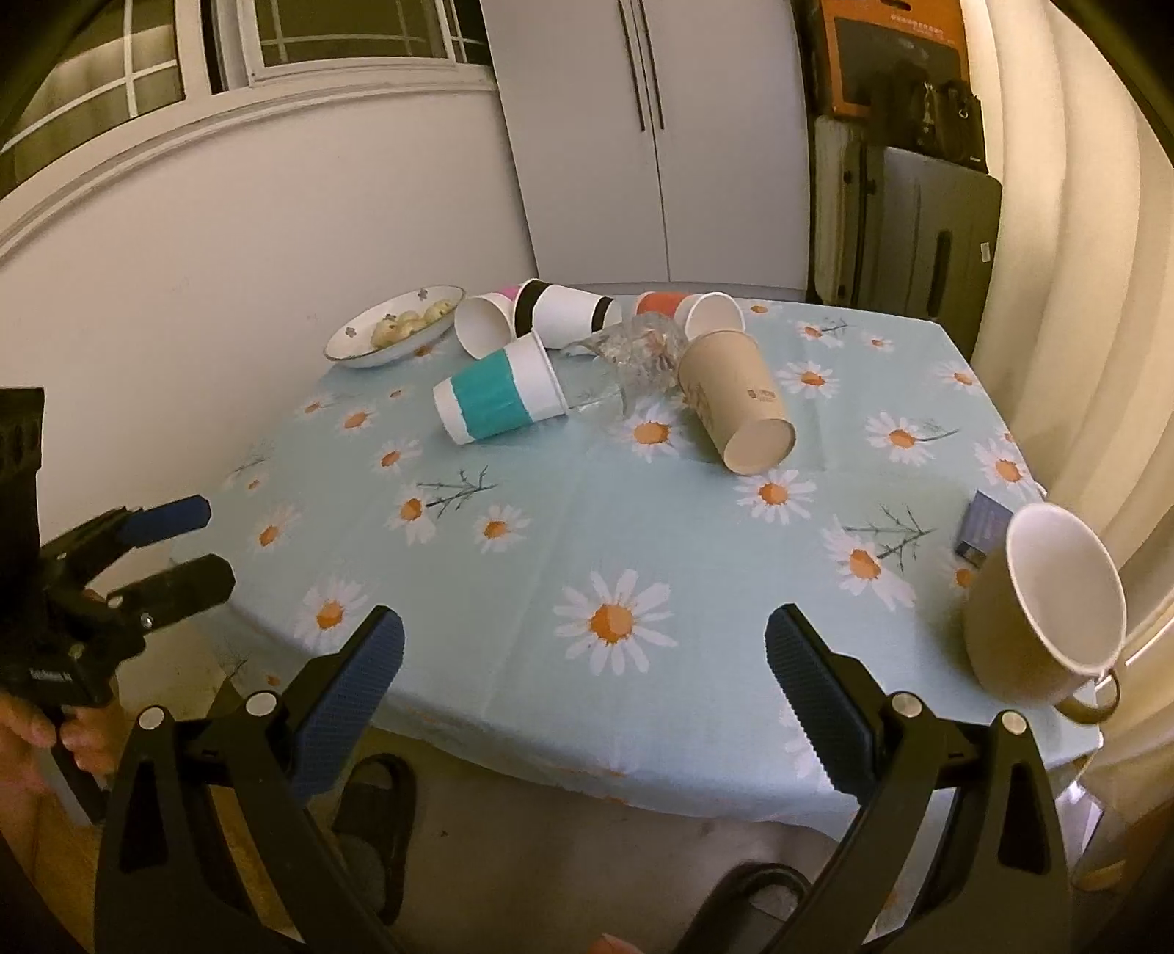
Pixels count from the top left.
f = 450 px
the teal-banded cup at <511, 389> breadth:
59 millimetres
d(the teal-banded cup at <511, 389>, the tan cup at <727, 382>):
152 millimetres
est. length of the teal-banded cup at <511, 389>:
92 millimetres
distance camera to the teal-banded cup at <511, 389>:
321 millimetres
